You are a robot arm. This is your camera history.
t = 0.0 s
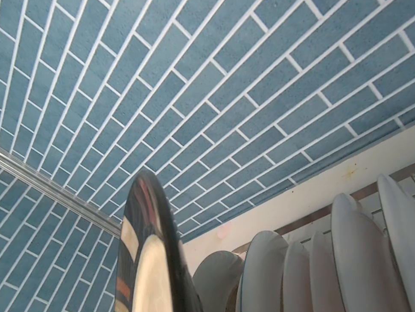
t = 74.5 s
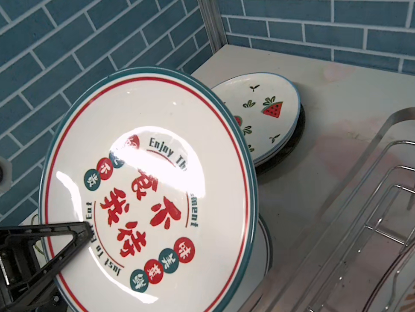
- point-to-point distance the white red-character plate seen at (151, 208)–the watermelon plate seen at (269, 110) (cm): 32
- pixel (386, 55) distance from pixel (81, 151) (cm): 53
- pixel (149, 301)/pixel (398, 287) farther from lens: pixel (398, 287)
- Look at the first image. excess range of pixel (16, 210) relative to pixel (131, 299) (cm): 59
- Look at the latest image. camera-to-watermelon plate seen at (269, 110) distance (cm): 49
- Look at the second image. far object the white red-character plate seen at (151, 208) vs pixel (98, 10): pixel (98, 10)
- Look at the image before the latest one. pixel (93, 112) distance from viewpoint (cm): 65
